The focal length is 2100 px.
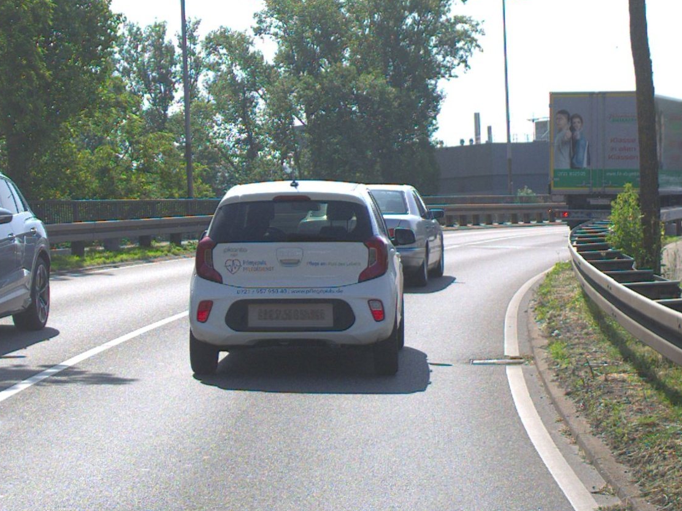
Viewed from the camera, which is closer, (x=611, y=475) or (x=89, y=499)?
(x=89, y=499)

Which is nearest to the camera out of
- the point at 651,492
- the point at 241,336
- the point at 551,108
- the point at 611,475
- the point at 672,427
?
the point at 651,492

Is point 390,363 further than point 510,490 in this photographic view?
Yes

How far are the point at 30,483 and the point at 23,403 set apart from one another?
3.83 metres

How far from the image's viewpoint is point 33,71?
38.3m

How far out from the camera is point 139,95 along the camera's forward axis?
2009 inches

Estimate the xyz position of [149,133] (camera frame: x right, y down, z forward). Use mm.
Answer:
(-4817, -3058, 52610)

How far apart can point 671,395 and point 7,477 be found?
14.4ft

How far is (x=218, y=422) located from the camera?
13067 mm

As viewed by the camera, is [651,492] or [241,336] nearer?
[651,492]

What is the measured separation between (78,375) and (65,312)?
5.10 metres

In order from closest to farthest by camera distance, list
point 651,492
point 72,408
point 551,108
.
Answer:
point 651,492 → point 72,408 → point 551,108

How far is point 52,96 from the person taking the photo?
141 feet

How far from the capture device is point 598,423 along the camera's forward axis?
1260cm

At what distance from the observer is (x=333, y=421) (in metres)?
13.1

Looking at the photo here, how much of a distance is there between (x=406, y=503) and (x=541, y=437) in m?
2.52

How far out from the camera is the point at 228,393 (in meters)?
14.8

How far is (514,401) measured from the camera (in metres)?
14.4

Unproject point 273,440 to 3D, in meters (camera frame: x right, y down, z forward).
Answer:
(-0.40, 1.08, 12.35)

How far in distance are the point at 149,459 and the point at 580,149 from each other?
142 feet

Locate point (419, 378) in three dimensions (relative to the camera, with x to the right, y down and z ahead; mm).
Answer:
(579, 909, 15712)

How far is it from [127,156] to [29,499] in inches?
1724

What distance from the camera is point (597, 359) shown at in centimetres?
1586
